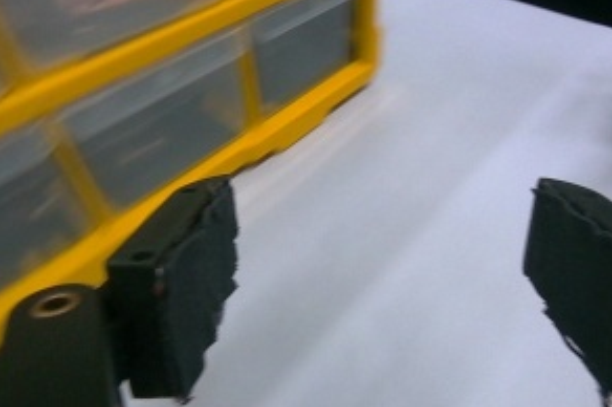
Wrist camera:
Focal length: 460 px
the drawer at pixel <151, 124> width (real) (centimetres) = 10.7
camera-nearest of the organizer at pixel <118, 66> and the drawer at pixel <151, 124> = organizer
